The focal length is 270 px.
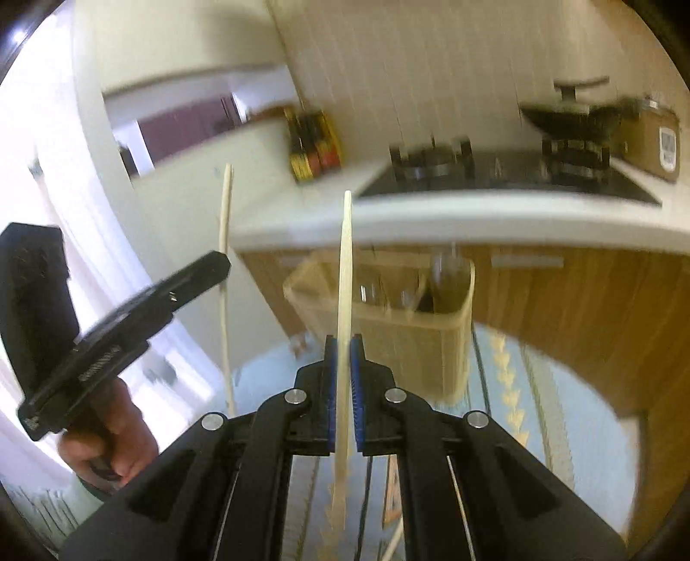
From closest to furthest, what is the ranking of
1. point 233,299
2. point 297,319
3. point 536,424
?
point 536,424, point 233,299, point 297,319

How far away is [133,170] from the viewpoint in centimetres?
41.4

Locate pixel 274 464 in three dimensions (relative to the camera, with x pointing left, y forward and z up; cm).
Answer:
(1.7, 5.3, -4.5)

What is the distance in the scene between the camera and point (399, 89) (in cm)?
73.6

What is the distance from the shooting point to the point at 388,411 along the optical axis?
0.249ft

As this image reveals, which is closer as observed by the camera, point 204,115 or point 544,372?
point 544,372

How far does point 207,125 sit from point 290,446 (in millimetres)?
1522

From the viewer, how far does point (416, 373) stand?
25.5cm

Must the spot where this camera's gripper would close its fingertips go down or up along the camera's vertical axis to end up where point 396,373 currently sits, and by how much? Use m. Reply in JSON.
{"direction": "down", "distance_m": 0.062}

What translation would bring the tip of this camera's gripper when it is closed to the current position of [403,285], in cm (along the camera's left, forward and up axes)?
(-6.1, 13.9, 3.2)

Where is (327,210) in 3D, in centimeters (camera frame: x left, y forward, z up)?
(3.5, 56.1, 15.4)

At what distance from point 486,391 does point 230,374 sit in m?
0.268

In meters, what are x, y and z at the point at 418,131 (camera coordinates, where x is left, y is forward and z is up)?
(-0.266, 0.816, 0.536)

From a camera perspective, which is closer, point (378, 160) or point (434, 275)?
point (434, 275)

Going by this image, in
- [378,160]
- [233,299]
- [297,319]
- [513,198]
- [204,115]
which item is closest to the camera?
[513,198]

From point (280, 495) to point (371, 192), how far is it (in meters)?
0.588

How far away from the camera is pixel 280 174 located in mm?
835

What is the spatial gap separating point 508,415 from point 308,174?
834 millimetres

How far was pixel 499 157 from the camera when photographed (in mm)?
578

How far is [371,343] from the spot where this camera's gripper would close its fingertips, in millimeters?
125

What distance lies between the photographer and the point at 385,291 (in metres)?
0.287

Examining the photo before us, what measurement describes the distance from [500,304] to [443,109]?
68.4 cm

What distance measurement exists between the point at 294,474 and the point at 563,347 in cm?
61.3

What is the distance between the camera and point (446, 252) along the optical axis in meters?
0.445

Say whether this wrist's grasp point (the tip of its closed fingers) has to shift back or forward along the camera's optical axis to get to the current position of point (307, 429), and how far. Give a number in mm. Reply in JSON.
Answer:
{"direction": "back", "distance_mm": 60}

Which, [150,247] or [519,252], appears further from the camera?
[150,247]

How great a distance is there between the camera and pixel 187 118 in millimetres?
1108
